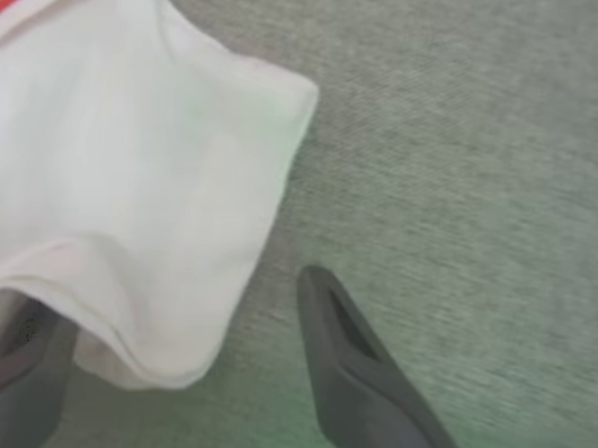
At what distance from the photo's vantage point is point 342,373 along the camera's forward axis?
0.286 ft

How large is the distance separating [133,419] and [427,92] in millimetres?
109

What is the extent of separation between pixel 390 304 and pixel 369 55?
0.065m

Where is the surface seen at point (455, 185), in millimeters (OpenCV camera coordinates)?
(38, -10, 148)

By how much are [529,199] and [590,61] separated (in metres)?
0.047

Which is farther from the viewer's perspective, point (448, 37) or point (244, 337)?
point (448, 37)

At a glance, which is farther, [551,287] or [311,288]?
[551,287]

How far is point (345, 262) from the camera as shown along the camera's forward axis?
137mm

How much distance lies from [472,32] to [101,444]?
14.1cm

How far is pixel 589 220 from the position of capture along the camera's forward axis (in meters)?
0.154

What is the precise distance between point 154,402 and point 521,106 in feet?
0.393

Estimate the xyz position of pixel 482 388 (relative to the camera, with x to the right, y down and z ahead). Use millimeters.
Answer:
(41, 38, 138)

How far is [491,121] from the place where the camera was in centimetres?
15.5

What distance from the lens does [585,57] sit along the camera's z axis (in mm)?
168

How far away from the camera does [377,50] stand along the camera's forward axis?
0.153 m

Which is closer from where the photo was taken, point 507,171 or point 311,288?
point 311,288

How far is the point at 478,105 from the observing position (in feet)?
0.510

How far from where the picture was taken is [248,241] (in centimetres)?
12.4

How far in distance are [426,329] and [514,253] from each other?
30mm

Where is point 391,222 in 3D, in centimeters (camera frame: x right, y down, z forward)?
(2.2, -0.1, 14.2)

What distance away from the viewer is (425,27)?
6.24 inches
